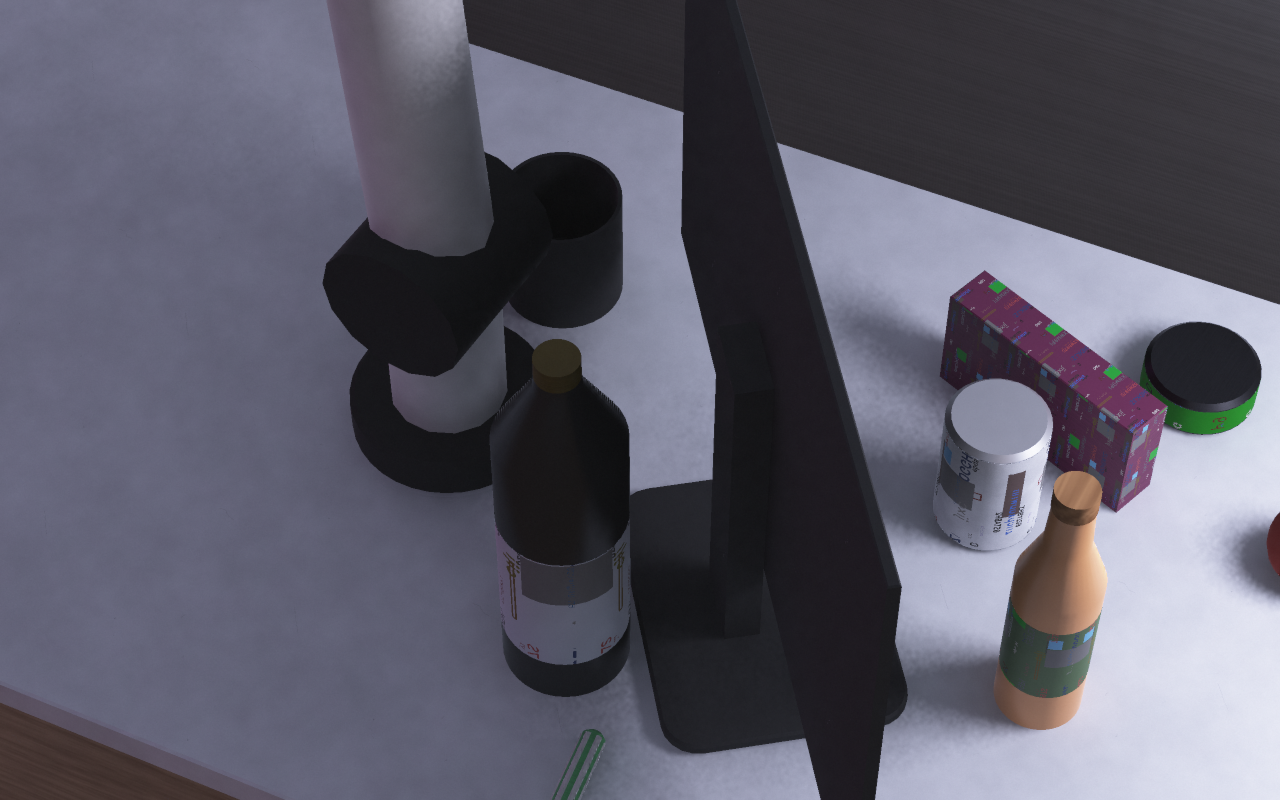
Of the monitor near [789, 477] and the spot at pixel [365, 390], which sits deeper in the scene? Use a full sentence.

Between the monitor near [789, 477] and the spot at pixel [365, 390], the object deeper in the scene is the spot at pixel [365, 390].

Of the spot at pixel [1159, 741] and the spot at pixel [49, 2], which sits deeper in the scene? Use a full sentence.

Between the spot at pixel [1159, 741] and the spot at pixel [49, 2], the object deeper in the scene is the spot at pixel [49, 2].

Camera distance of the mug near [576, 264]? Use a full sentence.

The mug near [576, 264] lies at roughly 212 cm from the camera.

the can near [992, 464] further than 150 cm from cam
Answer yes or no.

yes

